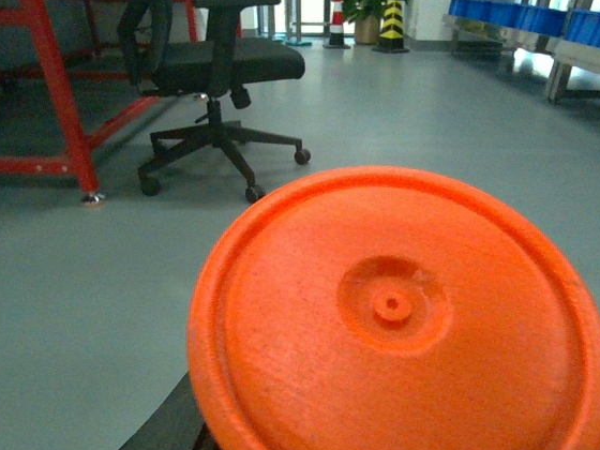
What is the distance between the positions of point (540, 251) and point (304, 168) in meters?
1.637

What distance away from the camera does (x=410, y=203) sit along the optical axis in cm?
6.7

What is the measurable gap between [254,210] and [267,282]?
0.011 meters

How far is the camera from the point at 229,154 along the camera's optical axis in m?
1.509

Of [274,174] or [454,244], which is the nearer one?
[454,244]

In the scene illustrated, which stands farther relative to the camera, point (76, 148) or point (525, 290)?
point (76, 148)

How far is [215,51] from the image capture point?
124.1 centimetres

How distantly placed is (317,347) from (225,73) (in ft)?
4.295

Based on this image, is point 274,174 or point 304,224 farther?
point 274,174

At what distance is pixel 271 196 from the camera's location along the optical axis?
2.69 inches

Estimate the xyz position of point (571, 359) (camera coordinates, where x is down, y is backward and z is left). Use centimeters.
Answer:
(1.9, -6.0, -3.9)

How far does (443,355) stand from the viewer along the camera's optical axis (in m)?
0.063

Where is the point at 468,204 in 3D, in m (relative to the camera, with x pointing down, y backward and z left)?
(-0.003, -0.067, -0.026)

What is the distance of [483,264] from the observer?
0.064m

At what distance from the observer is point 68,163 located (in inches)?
53.76

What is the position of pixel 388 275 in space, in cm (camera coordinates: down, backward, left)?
(0.8, -6.5, -1.3)

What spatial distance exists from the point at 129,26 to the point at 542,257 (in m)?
1.524

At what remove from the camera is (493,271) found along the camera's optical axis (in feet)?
0.209

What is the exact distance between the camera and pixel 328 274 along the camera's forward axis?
0.212 feet

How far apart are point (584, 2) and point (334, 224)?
9.533ft
